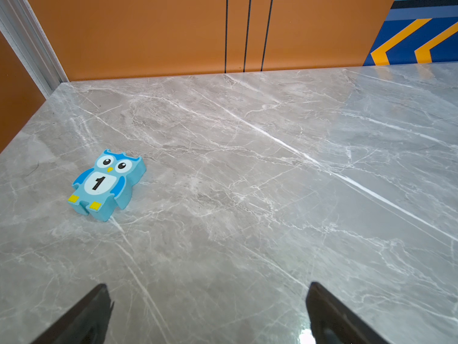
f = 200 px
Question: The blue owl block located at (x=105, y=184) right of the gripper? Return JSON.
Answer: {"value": false}

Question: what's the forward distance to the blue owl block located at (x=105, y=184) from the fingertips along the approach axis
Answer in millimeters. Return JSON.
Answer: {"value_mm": 108}

